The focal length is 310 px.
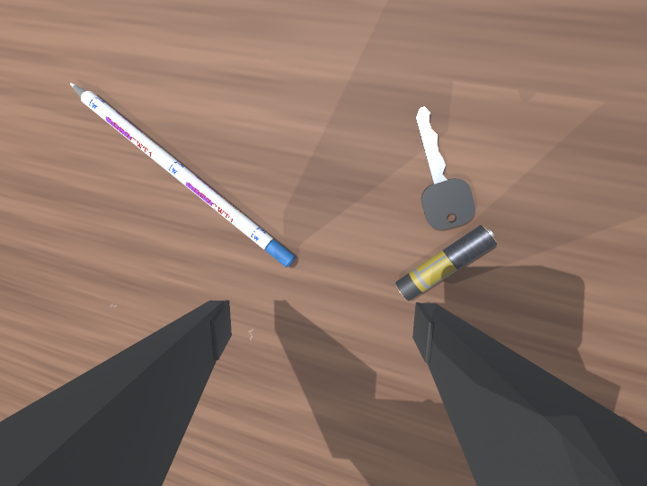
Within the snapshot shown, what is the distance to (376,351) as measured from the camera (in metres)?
0.158

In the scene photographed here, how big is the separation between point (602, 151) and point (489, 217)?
45mm

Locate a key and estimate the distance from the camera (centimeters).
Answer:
[442, 189], 13.2 centimeters

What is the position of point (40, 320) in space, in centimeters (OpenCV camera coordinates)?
(-19.0, 5.2, 20.9)

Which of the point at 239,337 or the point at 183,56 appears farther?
the point at 239,337

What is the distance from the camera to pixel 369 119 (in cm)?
13.5

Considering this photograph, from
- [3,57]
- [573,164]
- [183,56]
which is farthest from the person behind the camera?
[3,57]

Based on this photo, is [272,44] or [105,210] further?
[105,210]

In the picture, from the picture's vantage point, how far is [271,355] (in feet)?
0.568

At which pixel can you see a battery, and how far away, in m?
(447,262), 0.131 m

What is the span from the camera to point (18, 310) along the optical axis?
212 mm

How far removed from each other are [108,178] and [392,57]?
0.159m

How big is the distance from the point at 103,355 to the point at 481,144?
249 millimetres

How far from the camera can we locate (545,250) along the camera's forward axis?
5.14 inches

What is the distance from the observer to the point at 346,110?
0.447ft

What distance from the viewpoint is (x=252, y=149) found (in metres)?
0.150

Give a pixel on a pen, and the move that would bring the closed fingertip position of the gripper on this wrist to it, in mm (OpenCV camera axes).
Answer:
(185, 176), offset (-68, -62, 31)

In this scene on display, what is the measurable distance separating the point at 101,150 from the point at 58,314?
0.379 feet

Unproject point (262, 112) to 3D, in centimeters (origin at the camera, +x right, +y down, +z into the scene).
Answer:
(-2.8, -6.0, 14.5)

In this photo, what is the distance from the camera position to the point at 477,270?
13.9 cm
